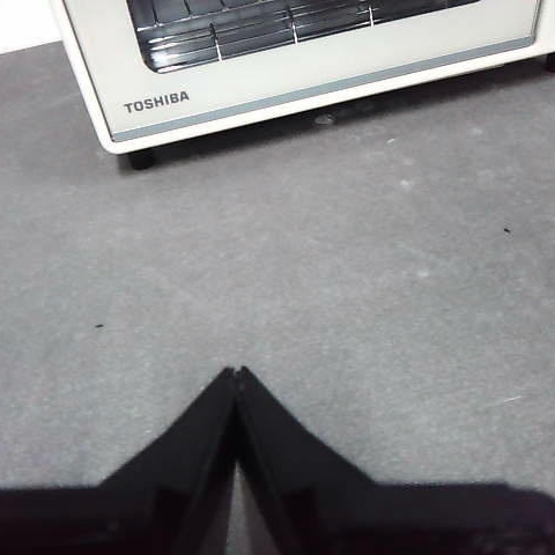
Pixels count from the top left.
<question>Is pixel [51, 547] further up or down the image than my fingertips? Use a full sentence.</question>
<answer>In the image, pixel [51, 547] appears further down.</answer>
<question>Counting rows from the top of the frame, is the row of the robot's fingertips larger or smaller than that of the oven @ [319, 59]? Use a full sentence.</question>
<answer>The row number is larger for the robot's fingertips.</answer>
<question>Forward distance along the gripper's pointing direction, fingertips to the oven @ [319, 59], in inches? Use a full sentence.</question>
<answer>Only counting the approach direction, the oven @ [319, 59] is forward of the fingertip plane by 10.6in.</answer>
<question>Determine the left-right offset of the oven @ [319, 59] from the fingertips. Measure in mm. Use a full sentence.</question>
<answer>Relative to the jaws, the side-to-side position of the oven @ [319, 59] is 54mm to the right.</answer>
